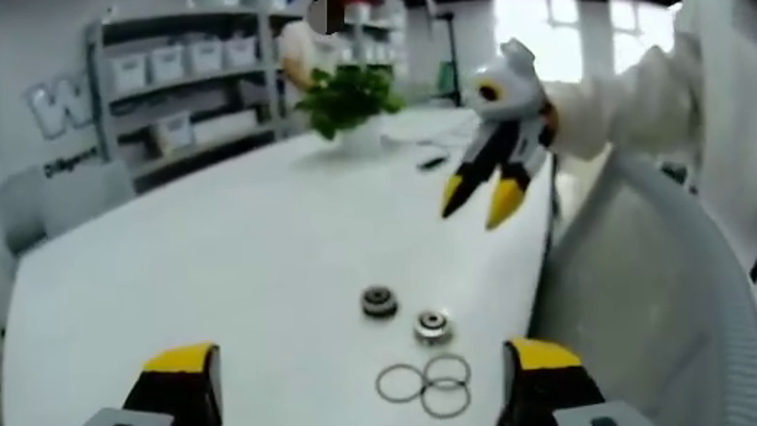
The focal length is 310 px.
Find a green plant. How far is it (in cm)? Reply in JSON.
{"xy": [340, 101], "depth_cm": 91.6}
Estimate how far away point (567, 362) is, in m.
0.076
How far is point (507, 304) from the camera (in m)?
0.321
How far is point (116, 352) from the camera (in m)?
0.279
